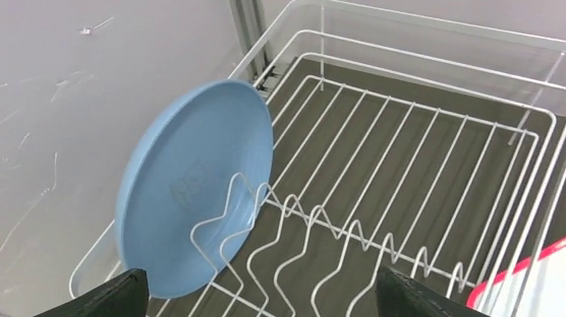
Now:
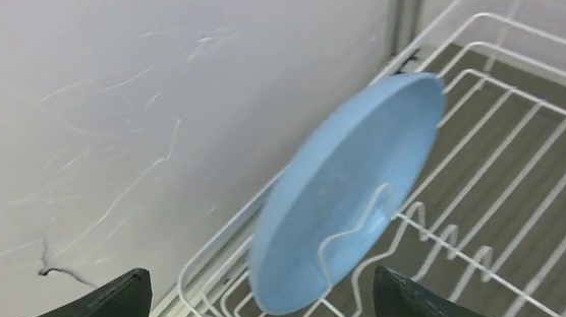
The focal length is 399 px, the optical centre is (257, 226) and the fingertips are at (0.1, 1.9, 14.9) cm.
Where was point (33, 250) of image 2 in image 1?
out of view
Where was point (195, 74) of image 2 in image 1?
[62, 113]
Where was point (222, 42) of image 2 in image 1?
[80, 83]
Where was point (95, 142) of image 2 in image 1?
out of view
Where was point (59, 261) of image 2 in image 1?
out of view
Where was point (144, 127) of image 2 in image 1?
[22, 163]
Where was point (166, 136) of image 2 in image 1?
[46, 169]
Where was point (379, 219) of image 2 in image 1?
[248, 207]
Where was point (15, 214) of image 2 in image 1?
out of view
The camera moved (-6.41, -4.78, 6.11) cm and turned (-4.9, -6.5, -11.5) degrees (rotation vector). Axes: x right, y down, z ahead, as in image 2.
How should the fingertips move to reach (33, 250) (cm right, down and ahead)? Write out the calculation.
Same point in image 1: out of view, so can't triangulate
Depth ≈ 29.4 cm
Right of the camera ≈ -16.7 cm
Down from the camera ≈ 1.8 cm
Offset = (right, down, depth) - fingertips = (-16.7, 1.8, 29.4) - (0.1, 1.9, 14.9) = (-16.8, -0.1, 14.5) cm
Would closing now pinch that exact spot? no
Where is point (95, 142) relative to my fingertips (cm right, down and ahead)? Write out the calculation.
Same point in image 1: out of view, so can't triangulate
Depth ≈ 28.1 cm
Right of the camera = (x - centre x) * depth / focal length = (95 - 257) * 28.1 / 399 = -11.4 cm
Down from the camera = (y - centre y) * depth / focal length = (142 - 226) * 28.1 / 399 = -5.9 cm
Offset = (right, down, depth) - fingertips = (-11.4, -5.9, 28.1) - (0.1, 1.9, 14.9) = (-11.5, -7.8, 13.2) cm
Would closing now pinch that exact spot? no
